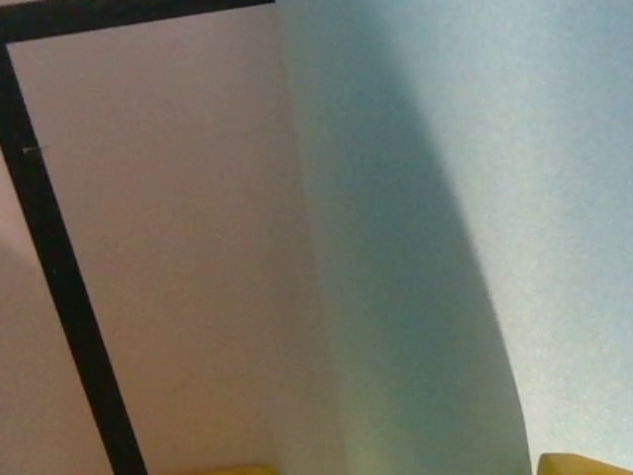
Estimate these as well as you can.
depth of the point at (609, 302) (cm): 9.8
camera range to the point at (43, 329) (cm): 8.1
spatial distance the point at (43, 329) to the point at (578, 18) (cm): 8.4
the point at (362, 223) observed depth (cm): 8.6
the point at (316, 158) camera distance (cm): 8.4
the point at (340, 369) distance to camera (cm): 9.0
